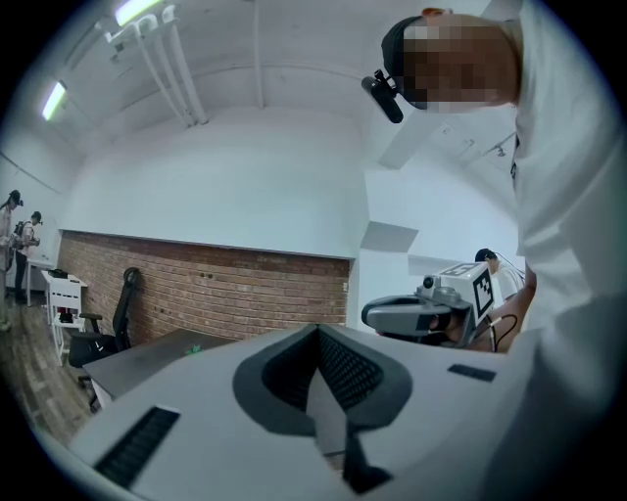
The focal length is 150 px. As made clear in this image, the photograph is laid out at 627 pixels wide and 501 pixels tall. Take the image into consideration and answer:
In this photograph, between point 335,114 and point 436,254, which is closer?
point 436,254

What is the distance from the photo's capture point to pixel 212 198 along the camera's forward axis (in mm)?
948

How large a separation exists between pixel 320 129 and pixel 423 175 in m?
1.160

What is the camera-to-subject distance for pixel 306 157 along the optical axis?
44.67 inches

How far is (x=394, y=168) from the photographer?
0.998 m

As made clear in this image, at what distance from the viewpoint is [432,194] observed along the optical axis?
4.041ft

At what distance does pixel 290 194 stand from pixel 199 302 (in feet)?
3.509

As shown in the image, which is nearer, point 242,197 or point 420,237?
point 242,197

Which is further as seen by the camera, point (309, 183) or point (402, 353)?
point (309, 183)

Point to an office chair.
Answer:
(118,318)

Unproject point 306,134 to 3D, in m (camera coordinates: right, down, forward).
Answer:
(-0.083, -1.112, 1.202)

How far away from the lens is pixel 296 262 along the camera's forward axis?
1083 millimetres

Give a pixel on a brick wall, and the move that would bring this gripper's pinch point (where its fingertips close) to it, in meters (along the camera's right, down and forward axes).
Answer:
(225,290), offset (-0.657, 0.237, 0.857)

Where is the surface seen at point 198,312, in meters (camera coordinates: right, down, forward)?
(-0.876, 0.470, 0.897)

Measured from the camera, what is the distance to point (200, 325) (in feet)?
2.886

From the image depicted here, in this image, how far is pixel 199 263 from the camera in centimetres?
96.8

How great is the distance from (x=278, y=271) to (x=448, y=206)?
5.999 ft

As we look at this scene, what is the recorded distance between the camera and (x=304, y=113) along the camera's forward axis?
1.286 metres

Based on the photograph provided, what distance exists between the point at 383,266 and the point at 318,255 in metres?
0.456
